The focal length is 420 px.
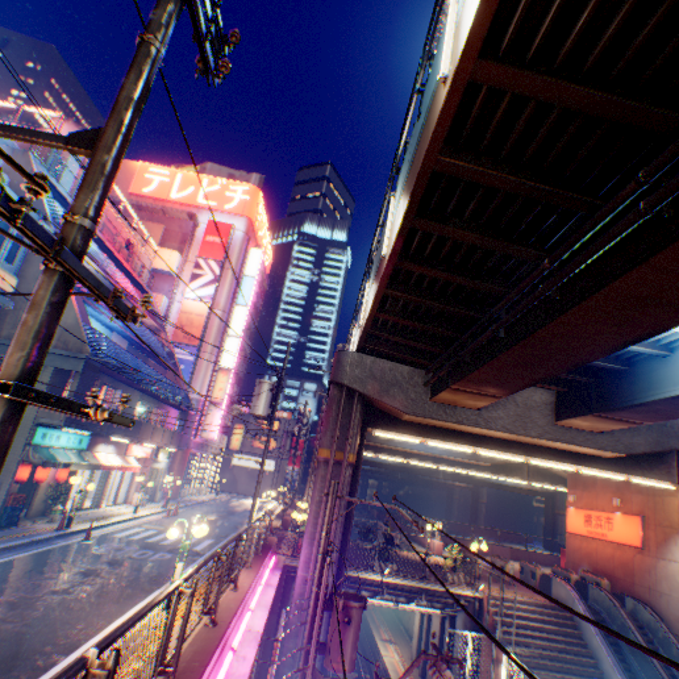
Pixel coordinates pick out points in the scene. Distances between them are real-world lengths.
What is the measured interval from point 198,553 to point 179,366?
2044 centimetres

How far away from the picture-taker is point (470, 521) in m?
76.4

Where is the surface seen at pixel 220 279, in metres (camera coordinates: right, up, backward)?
(-12.02, 5.96, -43.27)

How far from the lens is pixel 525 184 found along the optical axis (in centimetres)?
718

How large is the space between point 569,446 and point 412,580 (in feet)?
31.2

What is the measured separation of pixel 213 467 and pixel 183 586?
4680cm

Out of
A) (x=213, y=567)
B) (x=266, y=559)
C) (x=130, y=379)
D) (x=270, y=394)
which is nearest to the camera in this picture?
(x=213, y=567)

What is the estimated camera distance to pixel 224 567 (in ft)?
26.3

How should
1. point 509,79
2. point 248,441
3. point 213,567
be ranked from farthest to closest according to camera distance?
point 248,441
point 213,567
point 509,79

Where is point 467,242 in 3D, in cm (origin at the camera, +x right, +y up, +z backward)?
(276, 206, -907)

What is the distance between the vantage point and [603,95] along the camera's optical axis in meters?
5.50

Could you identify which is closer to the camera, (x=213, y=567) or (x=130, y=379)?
(x=213, y=567)

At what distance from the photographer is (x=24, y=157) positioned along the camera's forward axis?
70.4ft

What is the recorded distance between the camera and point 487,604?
1804 cm

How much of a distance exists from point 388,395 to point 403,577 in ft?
30.0

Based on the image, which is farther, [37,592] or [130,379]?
[130,379]

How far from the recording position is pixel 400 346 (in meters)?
17.3

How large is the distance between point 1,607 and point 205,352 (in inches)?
1251

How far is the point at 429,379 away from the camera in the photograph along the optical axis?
16.7 meters

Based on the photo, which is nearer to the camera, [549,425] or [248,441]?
[549,425]

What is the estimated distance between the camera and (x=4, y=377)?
282cm

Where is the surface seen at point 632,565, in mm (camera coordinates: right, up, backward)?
(15358, -11860, -21202)

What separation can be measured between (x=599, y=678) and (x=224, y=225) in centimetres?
4381
